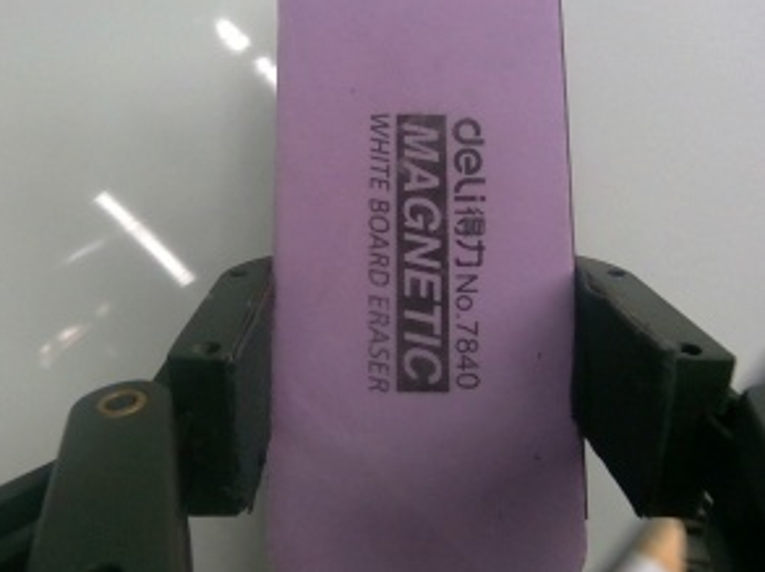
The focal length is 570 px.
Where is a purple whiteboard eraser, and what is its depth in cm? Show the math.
Pixel: (426, 453)
Endpoints: (275, 269), (573, 269)
Size in the image = 573 - 275 = 298 px
True size ~ 4.8 cm
Depth = focal length * true size / size in the image = 570 * 4.8 / 298 = 9.2 cm
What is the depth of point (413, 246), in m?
0.09
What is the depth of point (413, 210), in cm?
9.1
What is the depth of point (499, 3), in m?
0.09
